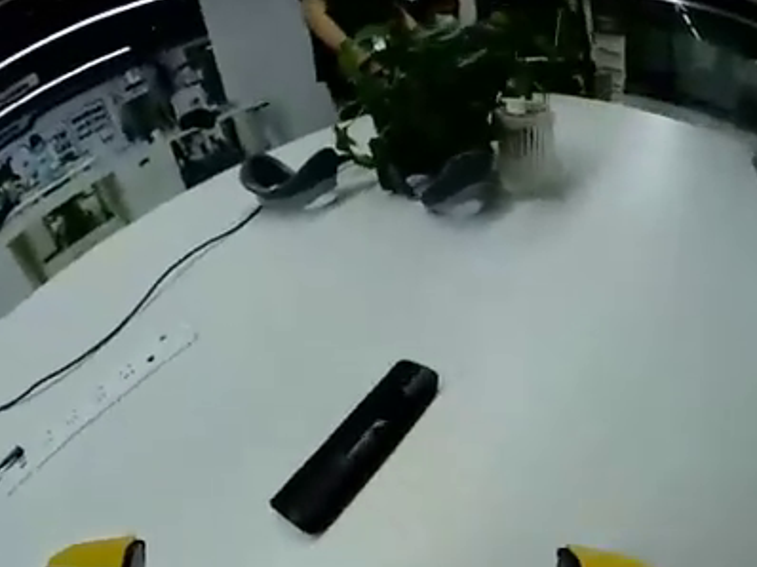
[request] Which is closer to where the photo was taken from, the potted plant located at 449,78 or the black remote control located at 358,444? Tell me briefly.
[reply] the black remote control
[request] Can you estimate how wide the black remote control located at 358,444 actually is? Tell me briefly.
[reply] Looks like 42 mm.
[request] How much distance lies between the white power strip located at 107,402 and the white table located at 601,335, point to point? Tell me briefly.
[reply] About 487 mm apart.
